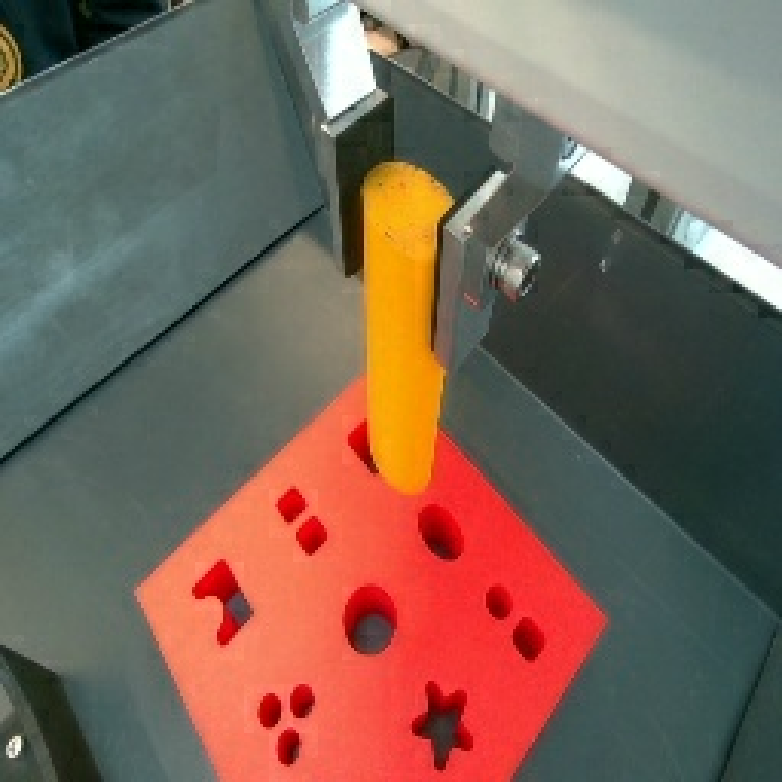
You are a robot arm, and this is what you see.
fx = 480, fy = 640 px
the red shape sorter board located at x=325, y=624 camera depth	0.31 m
